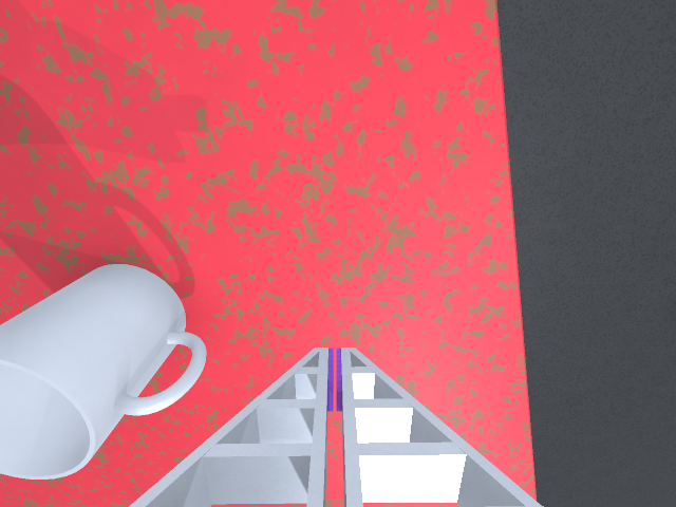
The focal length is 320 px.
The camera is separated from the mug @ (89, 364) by 18 centimeters.
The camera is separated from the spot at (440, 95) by 21 centimeters.
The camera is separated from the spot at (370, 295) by 26 centimeters.
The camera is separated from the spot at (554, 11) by 82 centimeters.
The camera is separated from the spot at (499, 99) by 21 centimeters.
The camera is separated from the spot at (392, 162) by 22 centimeters.
